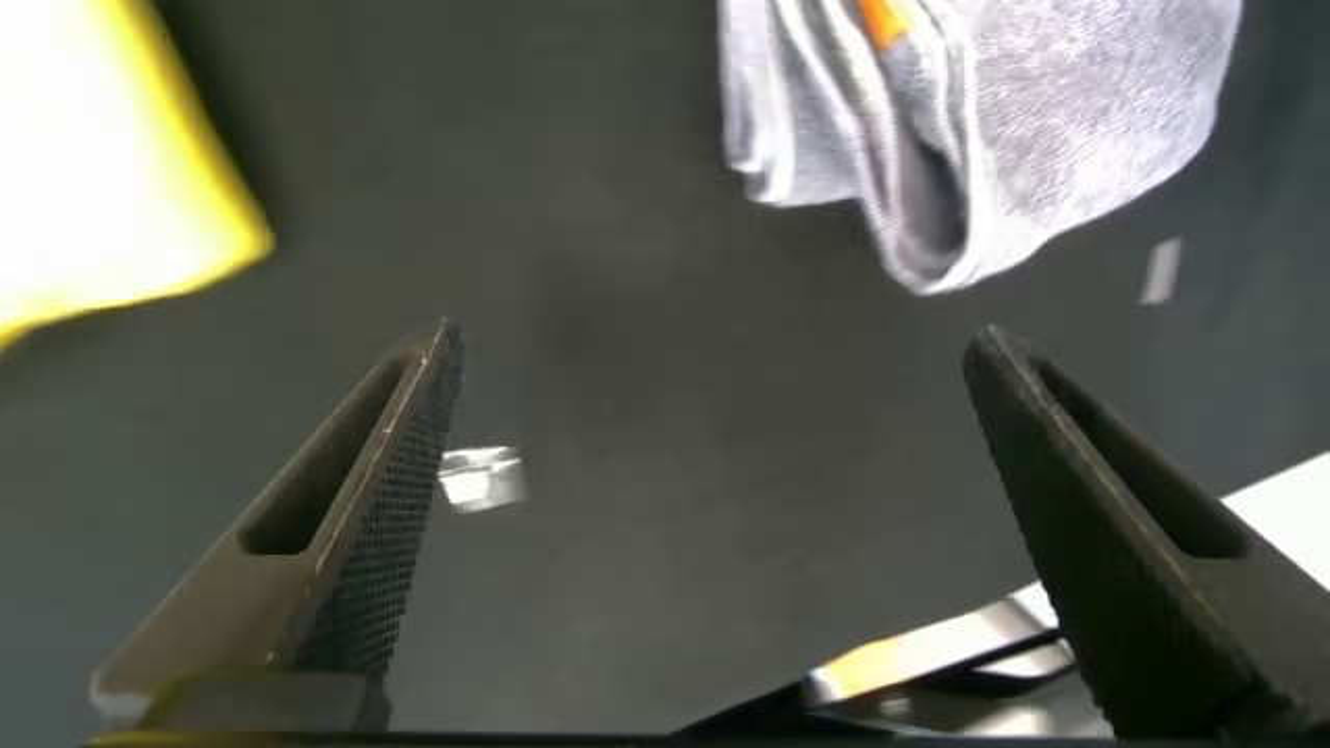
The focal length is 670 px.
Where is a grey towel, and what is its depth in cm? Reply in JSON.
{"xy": [994, 127], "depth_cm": 18.5}
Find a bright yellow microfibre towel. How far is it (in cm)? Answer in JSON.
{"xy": [131, 219], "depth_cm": 14.4}
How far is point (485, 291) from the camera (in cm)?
21.3
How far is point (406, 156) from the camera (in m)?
0.190
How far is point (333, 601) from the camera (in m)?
0.072
